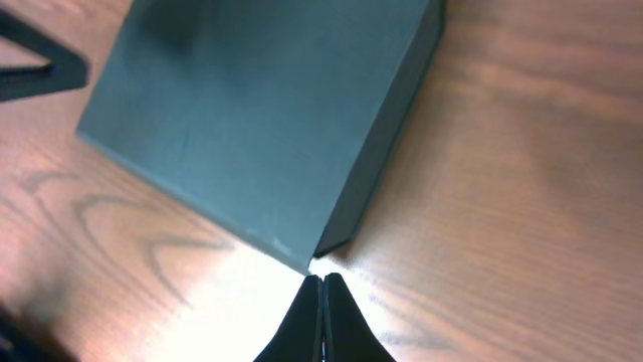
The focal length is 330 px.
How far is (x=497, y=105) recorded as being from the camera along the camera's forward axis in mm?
231

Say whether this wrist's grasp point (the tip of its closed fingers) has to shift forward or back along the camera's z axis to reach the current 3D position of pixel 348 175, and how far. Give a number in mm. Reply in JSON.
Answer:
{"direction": "forward", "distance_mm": 82}

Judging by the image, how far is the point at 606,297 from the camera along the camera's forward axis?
0.670 ft

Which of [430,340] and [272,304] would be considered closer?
[430,340]

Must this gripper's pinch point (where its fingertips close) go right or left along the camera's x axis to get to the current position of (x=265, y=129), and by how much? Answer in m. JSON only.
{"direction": "left", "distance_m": 0.031}

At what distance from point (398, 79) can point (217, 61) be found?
0.376 feet

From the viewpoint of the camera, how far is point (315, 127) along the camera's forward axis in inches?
7.27

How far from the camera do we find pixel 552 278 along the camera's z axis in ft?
0.703

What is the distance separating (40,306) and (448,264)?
17.93 inches

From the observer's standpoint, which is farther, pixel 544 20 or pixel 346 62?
pixel 544 20

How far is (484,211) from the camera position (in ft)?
0.754

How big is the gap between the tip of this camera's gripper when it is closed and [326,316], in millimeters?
23

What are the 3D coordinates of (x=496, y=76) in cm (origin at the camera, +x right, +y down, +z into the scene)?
(12.8, -7.3, 23.2)

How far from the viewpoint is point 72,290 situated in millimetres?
365

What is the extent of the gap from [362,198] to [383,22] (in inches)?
4.58

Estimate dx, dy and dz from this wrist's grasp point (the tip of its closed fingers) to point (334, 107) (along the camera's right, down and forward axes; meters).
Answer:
(0.009, -0.075, 0.087)

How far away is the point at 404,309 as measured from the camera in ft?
0.803

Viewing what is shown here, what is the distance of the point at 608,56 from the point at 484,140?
9.0 centimetres

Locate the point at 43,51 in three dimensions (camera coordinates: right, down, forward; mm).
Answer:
(-126, -59, 149)

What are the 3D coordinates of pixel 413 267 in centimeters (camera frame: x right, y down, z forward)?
(7.1, 6.6, 24.4)

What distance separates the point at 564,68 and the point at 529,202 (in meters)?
0.093

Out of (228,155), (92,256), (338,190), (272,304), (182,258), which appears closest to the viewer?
(338,190)

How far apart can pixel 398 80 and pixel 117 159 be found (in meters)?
0.196

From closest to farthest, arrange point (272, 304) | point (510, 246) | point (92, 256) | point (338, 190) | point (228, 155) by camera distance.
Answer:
point (338, 190) < point (228, 155) < point (510, 246) < point (272, 304) < point (92, 256)

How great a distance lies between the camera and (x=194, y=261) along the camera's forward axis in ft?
1.020

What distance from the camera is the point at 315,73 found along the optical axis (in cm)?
18.7

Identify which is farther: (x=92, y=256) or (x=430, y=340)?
(x=92, y=256)
